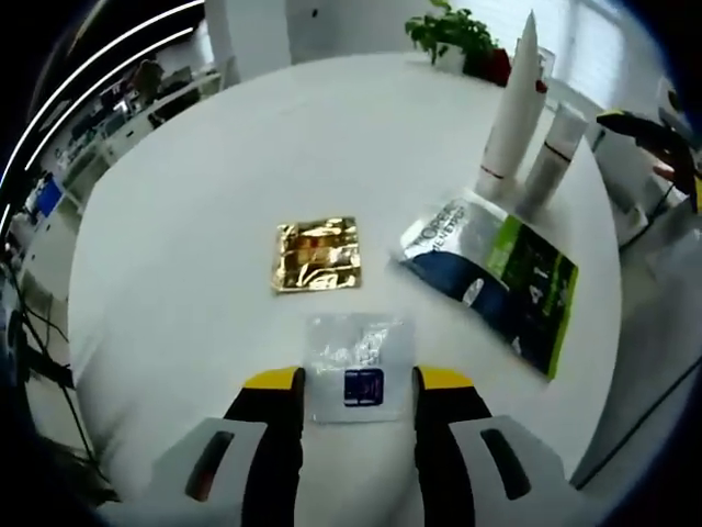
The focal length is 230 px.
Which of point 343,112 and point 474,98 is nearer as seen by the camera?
point 343,112

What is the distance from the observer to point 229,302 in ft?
0.496

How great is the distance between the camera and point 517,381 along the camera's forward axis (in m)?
0.112

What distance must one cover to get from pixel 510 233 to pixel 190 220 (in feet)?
1.043

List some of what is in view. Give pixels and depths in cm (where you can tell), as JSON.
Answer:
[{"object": "white desk", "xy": [197, 198], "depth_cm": 22.2}, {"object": "gold foil sachet", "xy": [318, 254], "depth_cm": 17.1}, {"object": "clear sachet", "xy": [360, 354]}]

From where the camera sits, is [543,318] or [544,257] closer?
[543,318]

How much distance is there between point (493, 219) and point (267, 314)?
202 millimetres

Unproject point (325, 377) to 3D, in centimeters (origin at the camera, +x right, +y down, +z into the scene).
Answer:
(-1.8, 6.8, 12.4)

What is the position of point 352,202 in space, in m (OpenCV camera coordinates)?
(-0.003, -0.052, 0.201)

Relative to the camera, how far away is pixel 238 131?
319 millimetres

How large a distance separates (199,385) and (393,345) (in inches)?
5.36

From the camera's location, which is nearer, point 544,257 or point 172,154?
point 544,257

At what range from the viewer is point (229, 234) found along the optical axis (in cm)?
18.7

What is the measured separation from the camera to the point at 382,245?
0.174m

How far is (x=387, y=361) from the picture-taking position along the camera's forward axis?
0.421 ft

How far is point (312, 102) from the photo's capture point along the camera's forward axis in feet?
1.201

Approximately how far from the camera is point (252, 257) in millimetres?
172

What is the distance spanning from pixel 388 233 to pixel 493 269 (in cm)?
8.7
